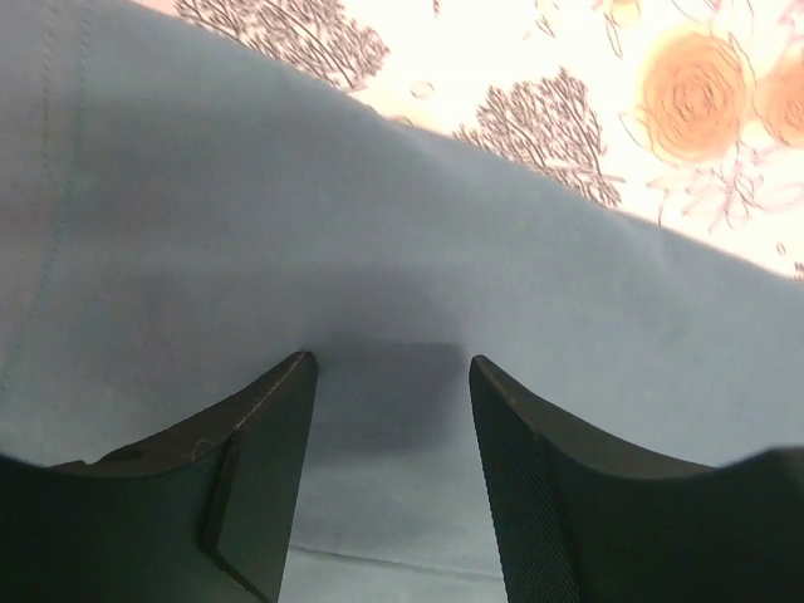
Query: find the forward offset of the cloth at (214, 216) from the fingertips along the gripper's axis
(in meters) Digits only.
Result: 0.026
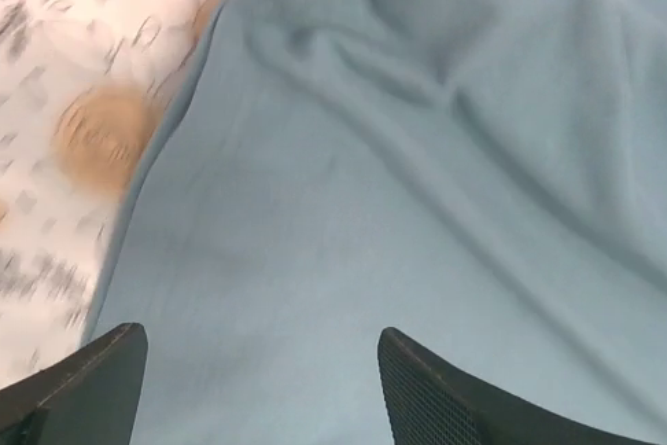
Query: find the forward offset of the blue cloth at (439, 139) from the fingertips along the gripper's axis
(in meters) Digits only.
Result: 0.096
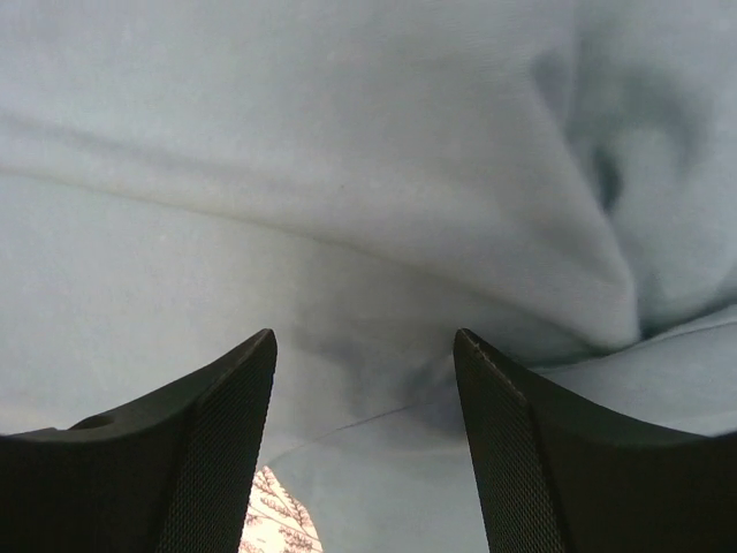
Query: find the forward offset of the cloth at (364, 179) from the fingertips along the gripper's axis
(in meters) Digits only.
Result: 0.034
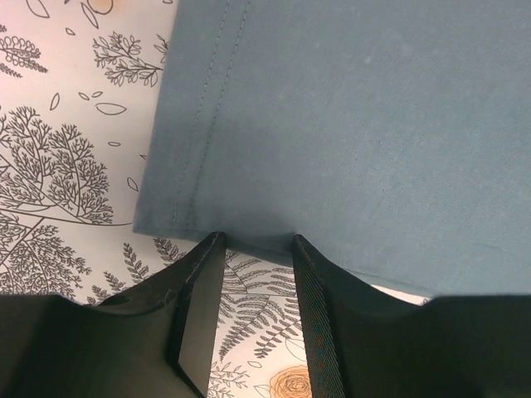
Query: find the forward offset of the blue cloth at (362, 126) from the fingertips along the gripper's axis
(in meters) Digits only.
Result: 0.024
